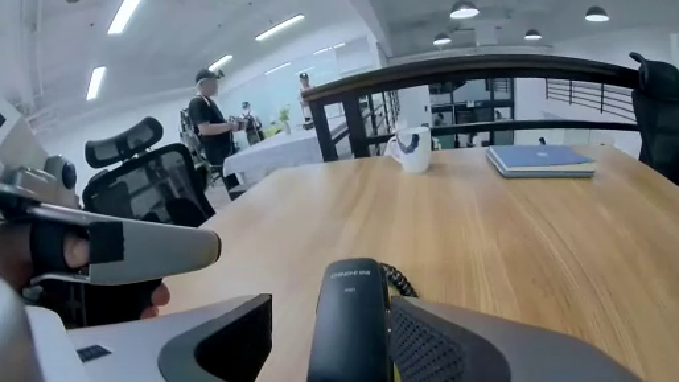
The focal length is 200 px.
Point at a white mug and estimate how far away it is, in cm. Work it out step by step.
Location: (410, 146)
Edge pixels: (407, 128), (407, 171)
Span in the image = 171 − 128 = 43 px
Physical span ≈ 9.3 cm
Distance from the camera = focal length × physical span ÷ span in the image = 200 × 9.3 ÷ 43 = 43.3 cm
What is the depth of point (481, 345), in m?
0.038
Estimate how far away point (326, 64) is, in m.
3.921
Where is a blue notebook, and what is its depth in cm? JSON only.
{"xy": [513, 160], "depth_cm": 32.4}
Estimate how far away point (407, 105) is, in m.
5.387
